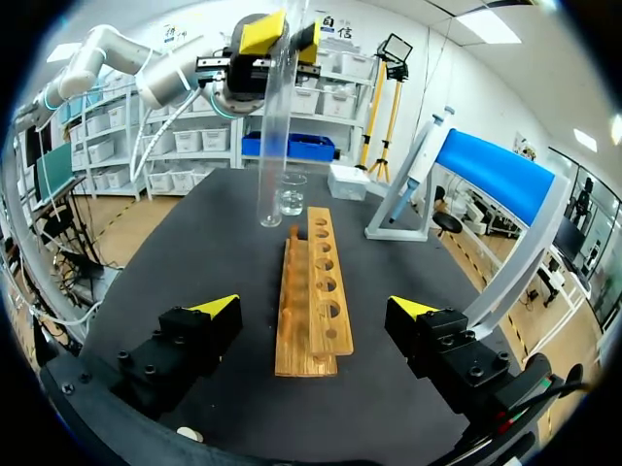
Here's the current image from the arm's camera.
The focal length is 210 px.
**Give me the range from the camera to the point at 240,205. I need it in mm. No need to be exact.**
491 millimeters.

**Tell me which of the point at 340,83 and the point at 396,263 sits nearer to the lens.**
The point at 396,263.

**is the point at 384,136 more distant from the lens than the point at 410,233**
Yes.

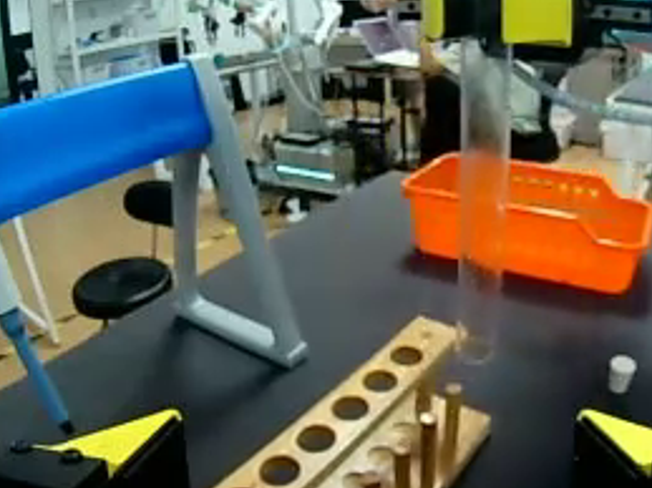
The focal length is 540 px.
**Give me the range from the camera to the point at 260,18. I need it in mm. No need to be exact.**
2741 millimeters.

**Tell me which of the point at 104,64 and the point at 179,333 sits nearer to the lens.**
The point at 179,333.

**is the point at 235,381 more distant from the lens than the point at 376,441**
Yes.

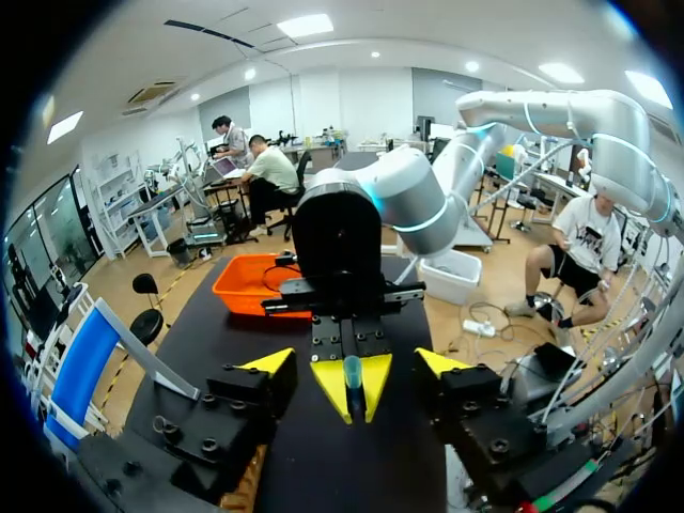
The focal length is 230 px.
**Give me the range from the camera to the point at 177,204. I need it in mm. No need to be exact.**
3995 millimeters.

**Tell me which of the point at 188,170 and the point at 543,204 sits nearer to the lens.**
The point at 188,170.

**is the point at 315,153 more distant from the lens than the point at 239,353**
Yes.

